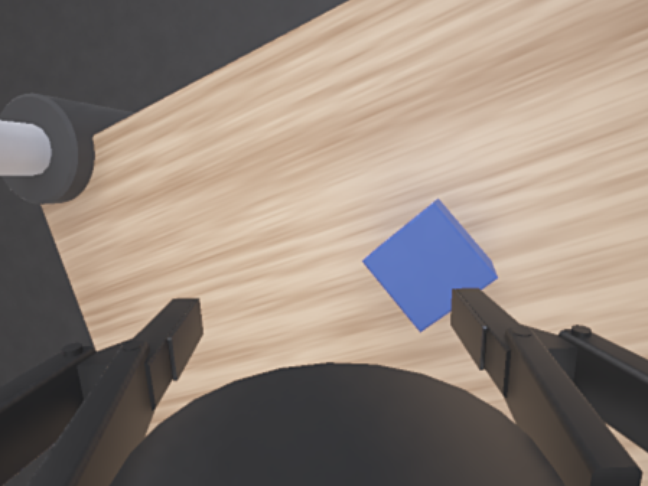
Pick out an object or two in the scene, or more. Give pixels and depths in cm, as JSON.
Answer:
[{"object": "block", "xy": [429, 264], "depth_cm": 23.9}]

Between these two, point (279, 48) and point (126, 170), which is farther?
point (126, 170)

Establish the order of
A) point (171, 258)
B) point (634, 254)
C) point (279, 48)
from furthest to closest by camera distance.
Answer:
point (171, 258) → point (279, 48) → point (634, 254)

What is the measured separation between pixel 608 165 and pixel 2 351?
205.5cm

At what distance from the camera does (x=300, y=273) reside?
1.053ft

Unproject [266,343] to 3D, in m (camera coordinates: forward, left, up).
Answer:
(0.339, 0.045, -0.079)

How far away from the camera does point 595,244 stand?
10.27 inches

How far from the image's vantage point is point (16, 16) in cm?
142.2

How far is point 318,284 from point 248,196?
84 millimetres

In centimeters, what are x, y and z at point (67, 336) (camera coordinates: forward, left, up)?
(156.5, 92.6, -33.8)

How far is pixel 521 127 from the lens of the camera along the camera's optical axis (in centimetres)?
26.3

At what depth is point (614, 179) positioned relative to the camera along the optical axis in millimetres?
253

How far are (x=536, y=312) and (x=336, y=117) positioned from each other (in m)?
0.183

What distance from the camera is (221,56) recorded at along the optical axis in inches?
48.46

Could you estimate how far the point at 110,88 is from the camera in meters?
1.356

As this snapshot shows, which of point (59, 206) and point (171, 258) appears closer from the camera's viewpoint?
point (171, 258)

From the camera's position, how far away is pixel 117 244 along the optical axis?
36.7cm

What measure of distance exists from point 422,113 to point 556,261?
0.413 ft
